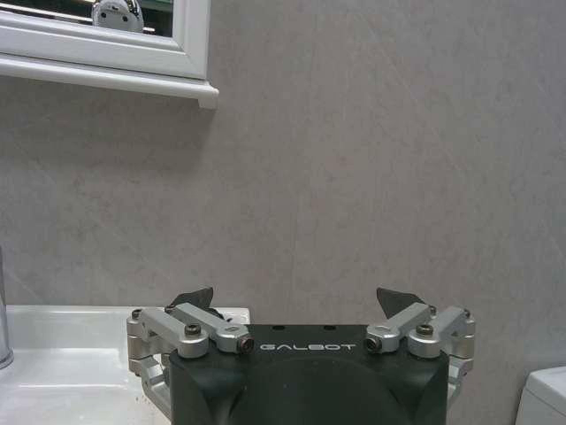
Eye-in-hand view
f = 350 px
Query: Can you tell how far point 25,235 is from the camera, in inches? Leave out the unit.
Result: 22.7
Query: Can you tell how far point 560,330 is from the camera, in inches? Leave out the unit.
Result: 32.5
Query: Can you tell how far point 407,78 is from the camera, in inches? Leave out the unit.
Result: 26.1
Query: Can you tell how far point 105,108 is from the camera, in inches? Leave out the unit.
Result: 22.4
Query: Can you tell how far point 226,22 is from the camera, in inches? Leave out the unit.
Result: 23.1
